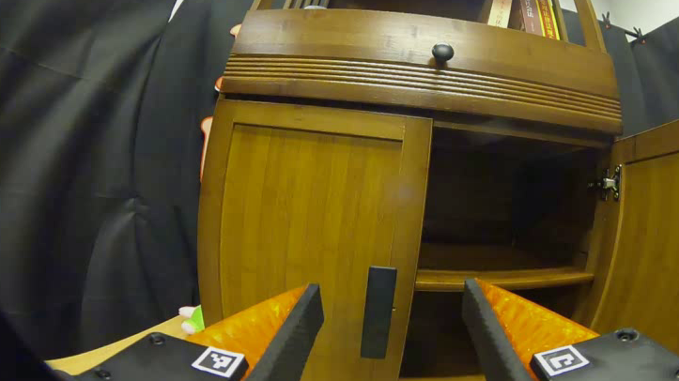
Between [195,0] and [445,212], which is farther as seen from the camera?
[195,0]

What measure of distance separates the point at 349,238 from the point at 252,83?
24.9cm

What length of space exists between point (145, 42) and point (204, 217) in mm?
915

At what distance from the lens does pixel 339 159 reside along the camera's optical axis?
1.125 feet

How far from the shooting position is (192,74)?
0.928 m

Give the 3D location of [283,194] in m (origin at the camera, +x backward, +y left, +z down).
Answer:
(-0.353, 0.067, 0.007)

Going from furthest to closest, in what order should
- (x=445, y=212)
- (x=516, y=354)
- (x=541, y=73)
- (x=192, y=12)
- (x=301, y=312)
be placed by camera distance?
(x=192, y=12), (x=445, y=212), (x=541, y=73), (x=301, y=312), (x=516, y=354)

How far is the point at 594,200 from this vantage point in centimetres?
32.2

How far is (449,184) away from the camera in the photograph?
638 mm

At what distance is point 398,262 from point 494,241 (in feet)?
1.346

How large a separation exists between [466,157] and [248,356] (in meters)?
0.639

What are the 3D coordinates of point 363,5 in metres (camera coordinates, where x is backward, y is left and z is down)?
(-0.698, -0.049, -0.591)

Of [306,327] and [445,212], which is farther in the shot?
[445,212]

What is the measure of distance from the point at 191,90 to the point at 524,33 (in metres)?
1.028

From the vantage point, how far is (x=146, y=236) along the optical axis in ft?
2.849

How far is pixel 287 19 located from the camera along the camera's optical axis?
0.354m

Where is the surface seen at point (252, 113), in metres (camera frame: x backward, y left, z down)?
(-0.352, 0.112, -0.105)

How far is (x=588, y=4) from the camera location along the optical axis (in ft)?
0.945

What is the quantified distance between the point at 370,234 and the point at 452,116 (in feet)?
0.604

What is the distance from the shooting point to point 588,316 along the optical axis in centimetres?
28.6

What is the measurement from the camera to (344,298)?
1.142ft

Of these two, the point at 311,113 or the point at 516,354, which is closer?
the point at 516,354

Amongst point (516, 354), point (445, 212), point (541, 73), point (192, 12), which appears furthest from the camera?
point (192, 12)
